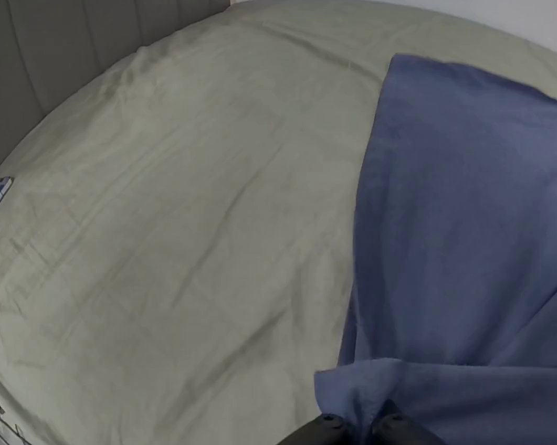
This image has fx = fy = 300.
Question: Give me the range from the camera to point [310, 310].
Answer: Approx. 14.0cm.

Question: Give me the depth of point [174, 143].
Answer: Approx. 26.5cm.

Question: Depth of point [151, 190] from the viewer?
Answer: Approx. 22.5cm.

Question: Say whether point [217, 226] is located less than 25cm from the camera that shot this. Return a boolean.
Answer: True

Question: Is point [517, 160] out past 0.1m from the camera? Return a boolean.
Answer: True

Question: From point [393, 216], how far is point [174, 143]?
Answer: Approx. 20.3cm.

